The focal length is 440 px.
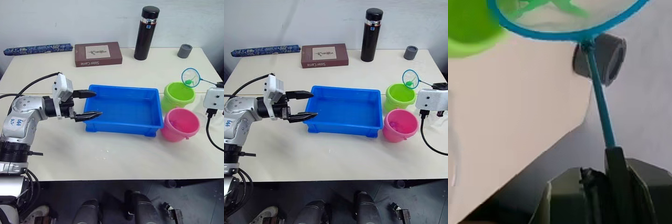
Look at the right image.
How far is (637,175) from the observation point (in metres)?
0.079

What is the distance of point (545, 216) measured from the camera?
6.9 cm

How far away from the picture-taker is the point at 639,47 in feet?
2.143

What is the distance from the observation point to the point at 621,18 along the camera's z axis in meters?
0.182

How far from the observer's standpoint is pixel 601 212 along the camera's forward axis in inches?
2.94

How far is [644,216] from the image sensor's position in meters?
0.069

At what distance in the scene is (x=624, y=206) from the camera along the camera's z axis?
74 mm
